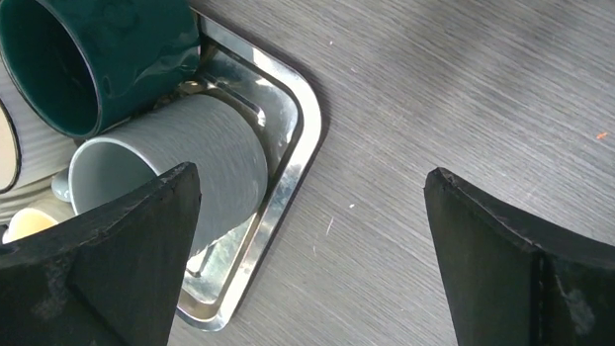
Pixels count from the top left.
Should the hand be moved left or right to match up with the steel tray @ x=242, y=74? left
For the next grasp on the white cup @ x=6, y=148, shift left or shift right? left
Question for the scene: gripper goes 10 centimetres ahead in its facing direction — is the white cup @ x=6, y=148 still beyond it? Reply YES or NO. NO
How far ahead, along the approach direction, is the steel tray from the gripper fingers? 12.9 centimetres
